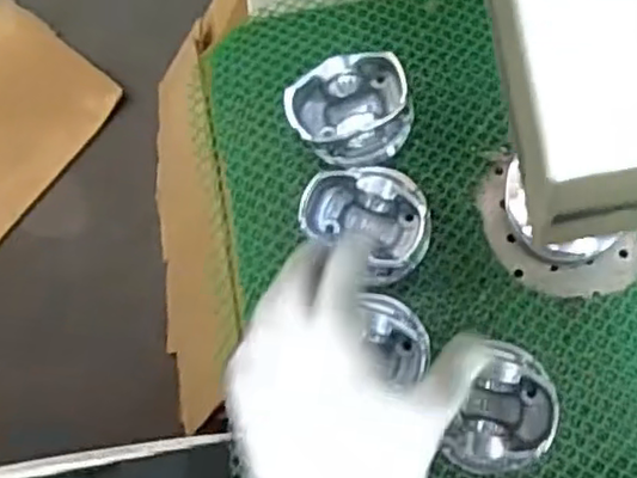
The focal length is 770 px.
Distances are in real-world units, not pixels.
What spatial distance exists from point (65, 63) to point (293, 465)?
1273 millimetres

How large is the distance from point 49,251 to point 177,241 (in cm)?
26.8

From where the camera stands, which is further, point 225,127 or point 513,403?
point 225,127

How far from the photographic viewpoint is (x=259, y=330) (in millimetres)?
413

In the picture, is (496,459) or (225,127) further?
(225,127)

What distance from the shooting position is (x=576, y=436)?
50.2cm

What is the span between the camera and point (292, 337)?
40.3cm

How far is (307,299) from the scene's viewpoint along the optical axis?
40.7cm

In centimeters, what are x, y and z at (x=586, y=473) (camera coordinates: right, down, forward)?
(17.4, 15.2, 49.6)

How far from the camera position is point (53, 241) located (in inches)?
59.67

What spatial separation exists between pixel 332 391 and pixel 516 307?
0.181 metres

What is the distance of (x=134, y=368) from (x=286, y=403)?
113.0 centimetres

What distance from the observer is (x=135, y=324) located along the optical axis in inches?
58.71

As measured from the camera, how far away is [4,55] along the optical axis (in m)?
1.576

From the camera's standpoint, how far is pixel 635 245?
1.694ft

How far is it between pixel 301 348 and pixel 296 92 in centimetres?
21.2

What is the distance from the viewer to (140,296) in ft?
4.919

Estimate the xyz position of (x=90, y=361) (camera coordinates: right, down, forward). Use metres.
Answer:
(-0.381, 0.206, 1.480)

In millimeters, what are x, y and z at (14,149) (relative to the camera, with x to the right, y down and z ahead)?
(-540, -170, 1546)

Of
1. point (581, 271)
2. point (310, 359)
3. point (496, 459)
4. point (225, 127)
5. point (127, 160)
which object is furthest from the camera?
point (127, 160)

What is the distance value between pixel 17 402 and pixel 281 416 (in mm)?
1180

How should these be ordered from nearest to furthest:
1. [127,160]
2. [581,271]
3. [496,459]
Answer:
1. [496,459]
2. [581,271]
3. [127,160]

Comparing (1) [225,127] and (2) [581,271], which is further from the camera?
(1) [225,127]
